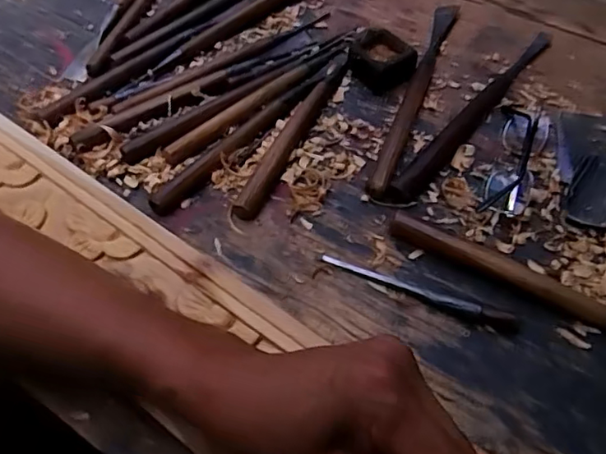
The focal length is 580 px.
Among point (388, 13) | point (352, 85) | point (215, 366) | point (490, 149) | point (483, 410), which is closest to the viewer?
point (215, 366)

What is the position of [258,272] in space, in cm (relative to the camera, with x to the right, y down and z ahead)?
(-3.2, 3.3, 41.6)

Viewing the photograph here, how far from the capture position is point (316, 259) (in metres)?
0.420

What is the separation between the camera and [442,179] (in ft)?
1.527

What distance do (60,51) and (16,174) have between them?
19.4 centimetres

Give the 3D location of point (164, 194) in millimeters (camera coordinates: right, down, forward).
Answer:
(-108, -25, 447)

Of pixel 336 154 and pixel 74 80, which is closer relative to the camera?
pixel 336 154

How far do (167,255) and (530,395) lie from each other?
25.2 cm

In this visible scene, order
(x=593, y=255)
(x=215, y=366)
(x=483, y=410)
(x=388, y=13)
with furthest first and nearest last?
(x=388, y=13) > (x=593, y=255) > (x=483, y=410) > (x=215, y=366)

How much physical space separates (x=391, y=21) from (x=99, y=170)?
1.079ft

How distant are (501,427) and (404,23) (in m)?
0.409

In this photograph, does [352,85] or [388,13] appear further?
[388,13]

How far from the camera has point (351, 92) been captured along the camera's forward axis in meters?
0.530

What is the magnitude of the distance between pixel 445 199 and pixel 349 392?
0.805 ft

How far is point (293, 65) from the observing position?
542 millimetres

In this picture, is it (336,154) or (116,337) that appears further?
(336,154)

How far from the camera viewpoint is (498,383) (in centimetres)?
36.6

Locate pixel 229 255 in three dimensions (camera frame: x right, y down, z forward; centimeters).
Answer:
(-5.5, 2.1, 42.6)

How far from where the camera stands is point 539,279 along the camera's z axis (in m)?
0.395

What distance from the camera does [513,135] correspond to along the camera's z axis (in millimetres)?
488

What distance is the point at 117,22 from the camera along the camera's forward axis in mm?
582

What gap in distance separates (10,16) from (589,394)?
65.3 centimetres

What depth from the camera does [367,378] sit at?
0.245 meters
